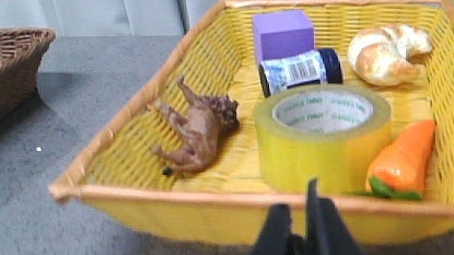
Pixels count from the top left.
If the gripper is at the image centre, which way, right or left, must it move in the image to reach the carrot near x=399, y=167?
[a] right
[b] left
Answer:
[a] right
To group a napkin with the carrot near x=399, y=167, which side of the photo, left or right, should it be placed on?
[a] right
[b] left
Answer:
[a] right
